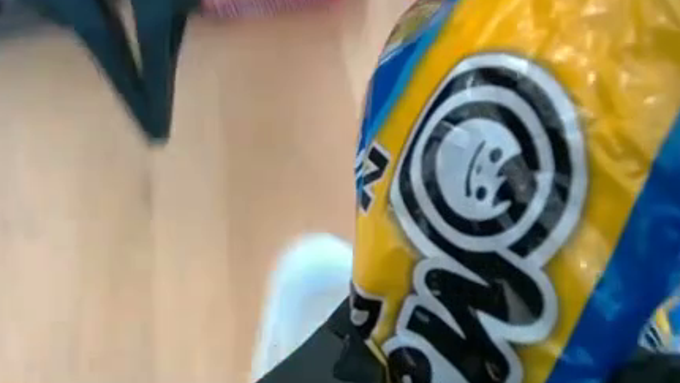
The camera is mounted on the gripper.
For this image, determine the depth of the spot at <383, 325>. 0.071 metres from the camera.
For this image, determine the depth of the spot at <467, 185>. 0.062 metres from the camera.
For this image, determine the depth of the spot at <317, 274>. 0.313 metres from the camera.
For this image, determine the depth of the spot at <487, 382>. 0.059 metres from the camera.
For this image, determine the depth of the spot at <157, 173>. 0.351 metres from the camera.
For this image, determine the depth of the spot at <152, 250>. 0.327 metres from the camera.
